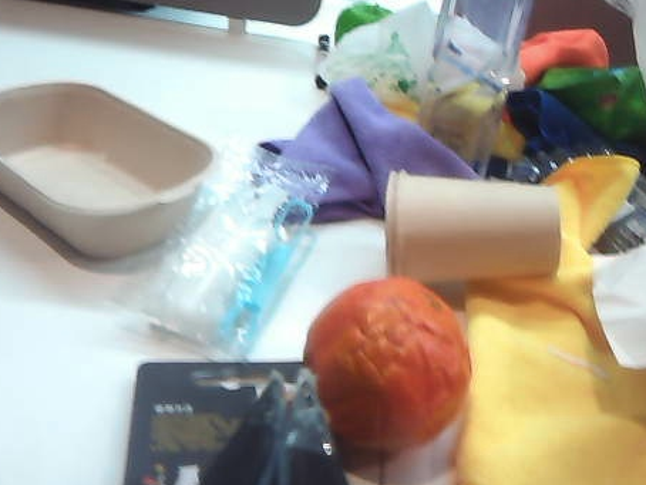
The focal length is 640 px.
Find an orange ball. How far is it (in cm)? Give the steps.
Location: (386, 347)
Edge pixels: (359, 285), (422, 442)
Size in pixels = sqrt((422 - 359)^2 + (442 - 285)^2) = 169 px
True size ≈ 7.0 cm
Distance = focal length * true size / size in pixels = 640 * 7.0 / 169 = 26.5 cm
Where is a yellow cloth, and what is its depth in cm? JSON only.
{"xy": [565, 418], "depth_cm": 31.6}
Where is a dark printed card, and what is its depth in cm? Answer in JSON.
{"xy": [192, 404], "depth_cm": 30.0}
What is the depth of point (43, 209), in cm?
37.6
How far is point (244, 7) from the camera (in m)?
0.751
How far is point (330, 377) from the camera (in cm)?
27.3
